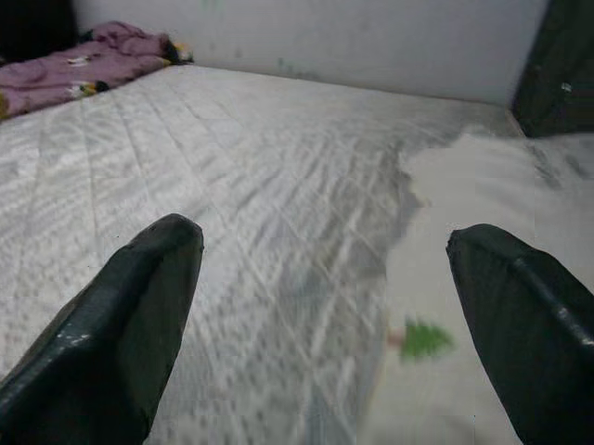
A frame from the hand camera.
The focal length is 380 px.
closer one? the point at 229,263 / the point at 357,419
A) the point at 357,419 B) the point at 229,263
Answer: A
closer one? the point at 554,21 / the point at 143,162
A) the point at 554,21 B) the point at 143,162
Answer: B
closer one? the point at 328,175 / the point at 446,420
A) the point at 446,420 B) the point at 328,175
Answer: A
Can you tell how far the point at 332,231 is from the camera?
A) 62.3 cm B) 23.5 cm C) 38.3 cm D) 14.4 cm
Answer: A
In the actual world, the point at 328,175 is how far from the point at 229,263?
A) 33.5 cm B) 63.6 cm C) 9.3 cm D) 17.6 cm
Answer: A
